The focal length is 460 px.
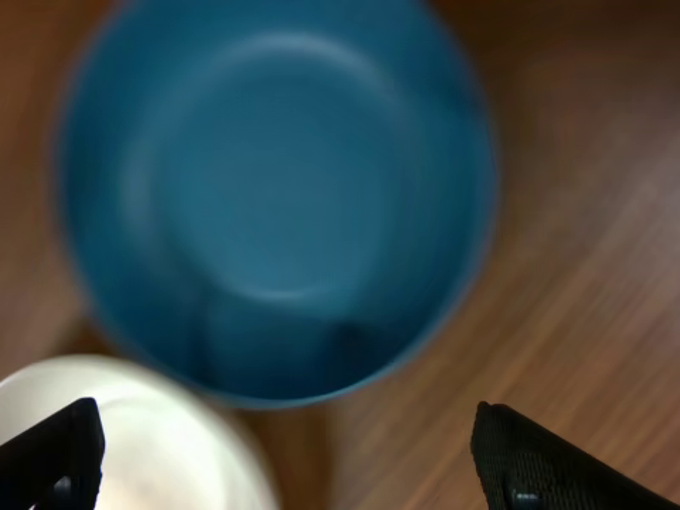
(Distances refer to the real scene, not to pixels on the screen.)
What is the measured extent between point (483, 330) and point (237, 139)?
164 millimetres

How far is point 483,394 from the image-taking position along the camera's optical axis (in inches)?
9.64

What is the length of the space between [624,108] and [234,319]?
0.713 ft

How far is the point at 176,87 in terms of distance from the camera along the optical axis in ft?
0.79

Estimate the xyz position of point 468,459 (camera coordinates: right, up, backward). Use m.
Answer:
(0.067, -0.108, -0.249)

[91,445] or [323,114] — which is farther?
[323,114]

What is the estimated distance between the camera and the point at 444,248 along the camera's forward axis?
224 millimetres

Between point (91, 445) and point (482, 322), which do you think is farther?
point (482, 322)

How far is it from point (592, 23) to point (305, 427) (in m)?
0.25

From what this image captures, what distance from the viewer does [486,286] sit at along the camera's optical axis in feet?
0.78

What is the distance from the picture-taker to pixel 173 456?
0.27 metres

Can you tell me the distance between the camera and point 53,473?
71 millimetres

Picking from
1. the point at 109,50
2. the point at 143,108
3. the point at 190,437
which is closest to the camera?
the point at 109,50

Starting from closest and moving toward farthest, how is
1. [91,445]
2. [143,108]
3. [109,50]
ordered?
[91,445], [109,50], [143,108]

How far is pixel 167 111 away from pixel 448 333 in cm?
19.2

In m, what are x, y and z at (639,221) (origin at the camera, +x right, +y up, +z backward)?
(0.140, 0.016, -0.227)

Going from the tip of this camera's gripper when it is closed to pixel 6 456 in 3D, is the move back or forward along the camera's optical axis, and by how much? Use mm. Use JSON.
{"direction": "back", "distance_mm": 32}

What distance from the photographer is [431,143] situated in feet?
0.75

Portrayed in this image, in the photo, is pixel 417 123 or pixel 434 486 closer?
pixel 417 123

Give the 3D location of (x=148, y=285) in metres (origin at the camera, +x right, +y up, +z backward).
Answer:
(-0.103, -0.016, -0.239)

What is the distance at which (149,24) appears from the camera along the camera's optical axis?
220 mm

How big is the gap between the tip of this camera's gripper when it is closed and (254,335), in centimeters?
15.8

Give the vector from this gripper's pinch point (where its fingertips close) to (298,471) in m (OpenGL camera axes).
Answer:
(-0.016, -0.089, -0.168)

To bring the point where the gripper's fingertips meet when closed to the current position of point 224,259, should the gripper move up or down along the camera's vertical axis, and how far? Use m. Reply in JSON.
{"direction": "up", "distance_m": 0.032}

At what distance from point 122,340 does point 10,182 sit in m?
0.14

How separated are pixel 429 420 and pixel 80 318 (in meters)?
0.21

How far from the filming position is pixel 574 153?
0.23 m
